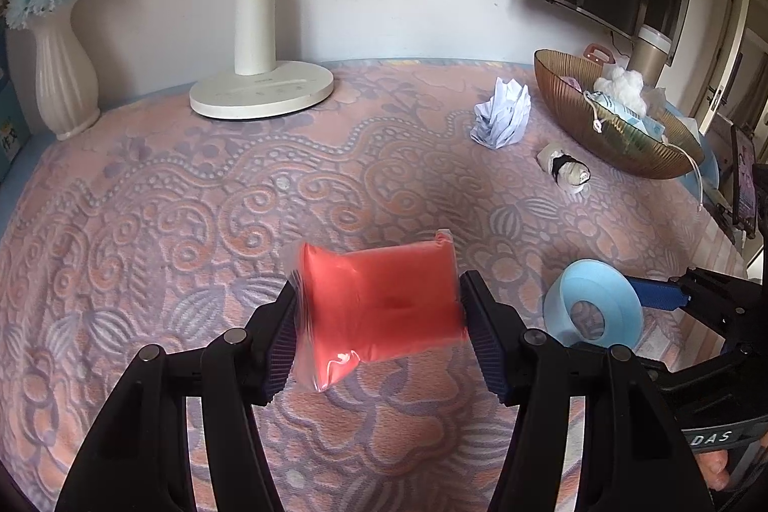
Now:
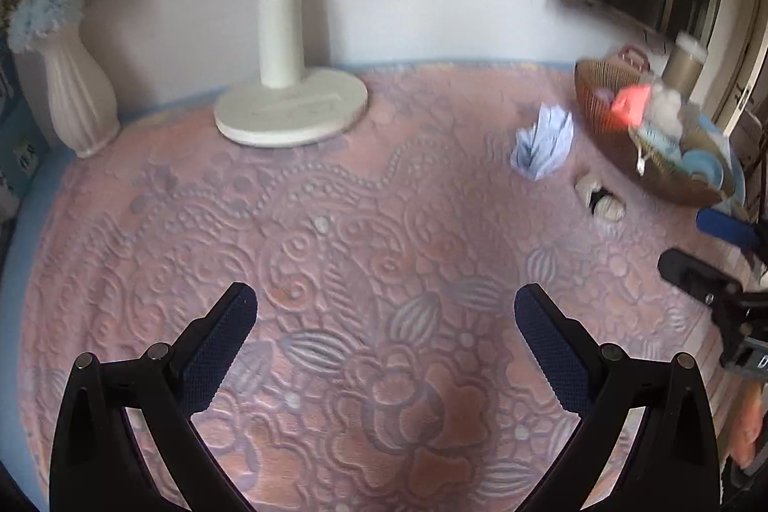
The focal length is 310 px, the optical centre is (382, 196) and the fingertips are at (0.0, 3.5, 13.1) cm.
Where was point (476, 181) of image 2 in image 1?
[437, 150]
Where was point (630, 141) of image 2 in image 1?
[588, 108]
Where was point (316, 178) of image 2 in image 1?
[281, 146]
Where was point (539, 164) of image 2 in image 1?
[498, 133]
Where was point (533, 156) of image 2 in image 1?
[491, 126]
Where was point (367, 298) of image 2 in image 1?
[324, 246]
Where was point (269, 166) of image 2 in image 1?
[237, 137]
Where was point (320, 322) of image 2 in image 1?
[275, 267]
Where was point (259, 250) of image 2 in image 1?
[221, 205]
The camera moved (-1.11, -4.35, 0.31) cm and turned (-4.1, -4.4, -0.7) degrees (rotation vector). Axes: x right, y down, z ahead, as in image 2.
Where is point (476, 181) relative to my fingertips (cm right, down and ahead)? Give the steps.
Match in image 1: (437, 150)
Lens distortion: small
With the camera's turn undone = (437, 150) rotated by (4.1, 4.4, 0.7) degrees = (464, 127)
Parallax in y = 127 - 181 = -54 px
Pixels from centre = 127 - 196 = -69 px
Depth = (focal length · move down - pixels from centre · move ahead) / parallax = (310 · (-4.35) - (-69) · 0.31) / (-54) = (-1348.5 - (-21.39)) / (-54) = -1327.11 / (-54) = 24.6 cm
Right of the camera ≈ 7.7 cm
Down from the camera ≈ -1.2 cm
From the fingertips = (right, down, depth) - fingertips = (7.7, -1.2, 24.6) - (0.0, 3.5, 13.1) = (7.7, -4.7, 11.5) cm
Is that point where the fingertips would close? no
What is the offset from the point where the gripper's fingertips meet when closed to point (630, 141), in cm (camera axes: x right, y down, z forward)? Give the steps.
Match in image 1: (588, 108)
Lens distortion: too large to triangulate
Depth by eye ≈ 21.4 cm
Right of the camera ≈ 22.7 cm
Down from the camera ≈ -5.0 cm
From the fingertips = (right, down, depth) - fingertips = (22.7, -5.0, 21.4) - (0.0, 3.5, 13.1) = (22.7, -8.5, 8.3) cm
Is that point where the fingertips would close? no
